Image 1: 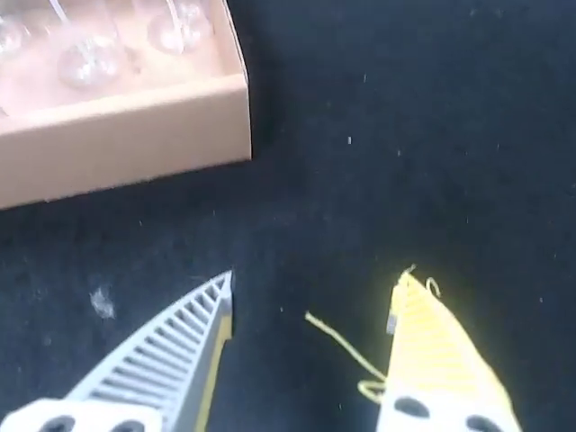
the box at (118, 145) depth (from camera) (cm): 18.4
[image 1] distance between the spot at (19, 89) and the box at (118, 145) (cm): 10.4
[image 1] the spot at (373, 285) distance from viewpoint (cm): 18.9
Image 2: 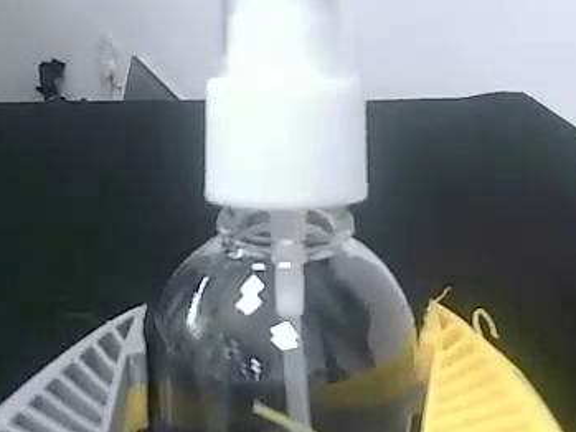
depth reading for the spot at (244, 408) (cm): 11.0
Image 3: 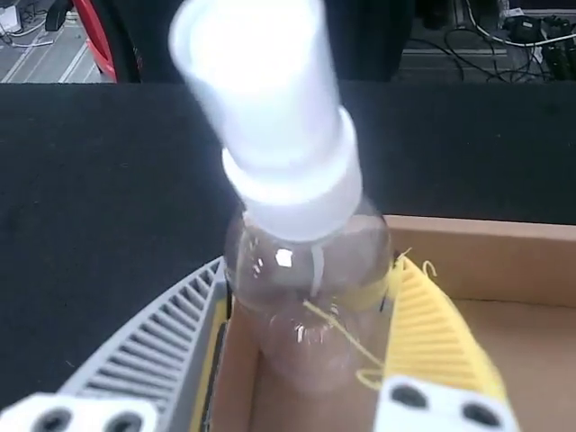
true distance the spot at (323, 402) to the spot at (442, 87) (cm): 18.6
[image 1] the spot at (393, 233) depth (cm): 20.0
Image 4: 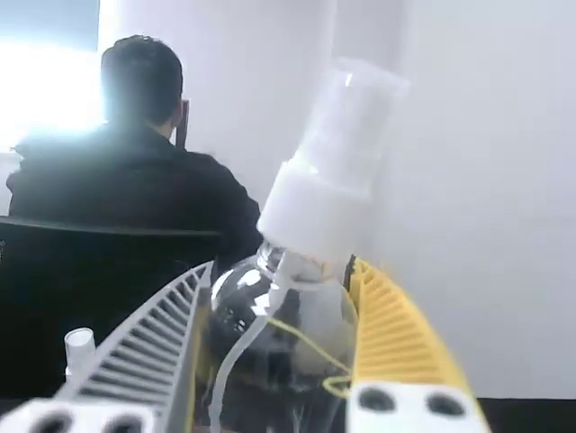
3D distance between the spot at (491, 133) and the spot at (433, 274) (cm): 41.8
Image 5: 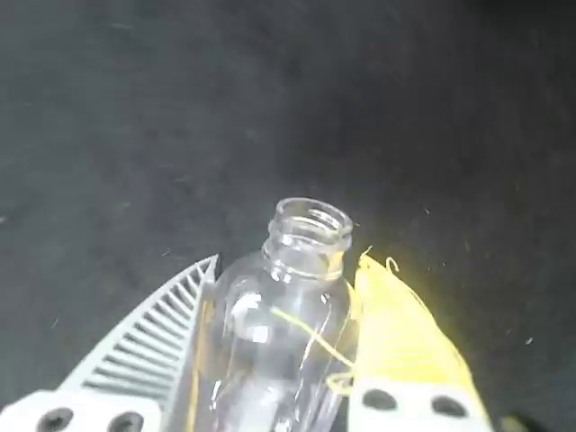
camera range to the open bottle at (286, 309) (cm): 10.9
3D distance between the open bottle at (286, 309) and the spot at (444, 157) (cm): 8.2
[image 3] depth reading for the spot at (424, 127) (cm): 22.8
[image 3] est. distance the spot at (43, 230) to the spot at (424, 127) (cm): 21.5
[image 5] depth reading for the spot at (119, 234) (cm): 17.6
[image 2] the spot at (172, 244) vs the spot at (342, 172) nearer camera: spot at (342, 172)
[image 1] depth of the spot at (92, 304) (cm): 18.5
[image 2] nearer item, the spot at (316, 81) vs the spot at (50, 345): spot at (316, 81)
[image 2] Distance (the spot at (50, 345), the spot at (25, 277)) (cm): 4.9
